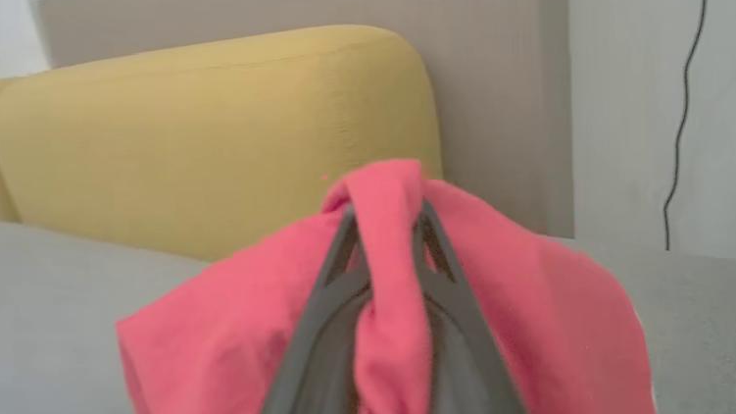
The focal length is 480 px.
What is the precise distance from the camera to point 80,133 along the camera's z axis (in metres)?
0.98

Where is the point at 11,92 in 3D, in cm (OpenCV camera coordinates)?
(-88.5, -28.4, 118.7)

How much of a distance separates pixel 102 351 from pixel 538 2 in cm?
78.1

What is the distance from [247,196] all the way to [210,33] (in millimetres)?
562

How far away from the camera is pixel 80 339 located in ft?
1.97

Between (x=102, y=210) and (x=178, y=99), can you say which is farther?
(x=102, y=210)

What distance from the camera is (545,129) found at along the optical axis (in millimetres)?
813

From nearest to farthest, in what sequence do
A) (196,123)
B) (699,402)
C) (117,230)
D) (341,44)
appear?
(699,402)
(341,44)
(196,123)
(117,230)

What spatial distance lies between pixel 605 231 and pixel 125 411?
3.256ft

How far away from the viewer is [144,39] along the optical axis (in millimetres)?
1258

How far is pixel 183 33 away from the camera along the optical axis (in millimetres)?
1173

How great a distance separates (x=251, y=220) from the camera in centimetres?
77.7

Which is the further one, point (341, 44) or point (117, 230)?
point (117, 230)

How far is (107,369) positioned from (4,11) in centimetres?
157.8

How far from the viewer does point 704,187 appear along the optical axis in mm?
931

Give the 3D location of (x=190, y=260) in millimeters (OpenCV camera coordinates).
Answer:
(-295, 89, 818)

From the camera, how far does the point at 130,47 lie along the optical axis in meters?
1.30

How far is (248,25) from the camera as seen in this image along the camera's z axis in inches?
41.38

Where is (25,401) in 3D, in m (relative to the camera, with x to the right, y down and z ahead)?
(-0.356, 0.203, 0.514)

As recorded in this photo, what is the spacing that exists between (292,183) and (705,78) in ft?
2.62

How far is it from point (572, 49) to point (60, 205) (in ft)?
3.99

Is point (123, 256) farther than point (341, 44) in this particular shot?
Yes

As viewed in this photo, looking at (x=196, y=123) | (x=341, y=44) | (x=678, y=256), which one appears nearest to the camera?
(x=678, y=256)
